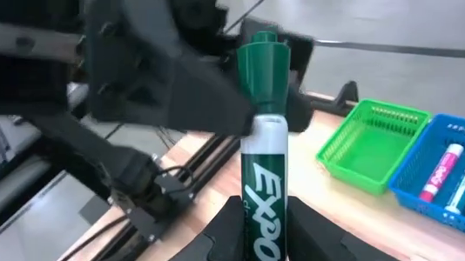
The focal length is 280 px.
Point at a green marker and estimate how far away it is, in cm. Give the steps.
Location: (264, 56)
Endpoints: (241, 172), (286, 172)
Size in pixels = 286 - 241 = 45 px
Actual size ≈ 1.5 cm
Distance from the camera = focal length × actual size / size in pixels = 280 × 1.5 / 45 = 9.3 cm
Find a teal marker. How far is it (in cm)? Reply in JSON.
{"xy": [457, 203], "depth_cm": 36.9}
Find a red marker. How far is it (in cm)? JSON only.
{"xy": [455, 149], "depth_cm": 41.1}
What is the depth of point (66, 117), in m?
0.441
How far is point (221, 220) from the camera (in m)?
0.084
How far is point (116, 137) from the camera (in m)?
2.562
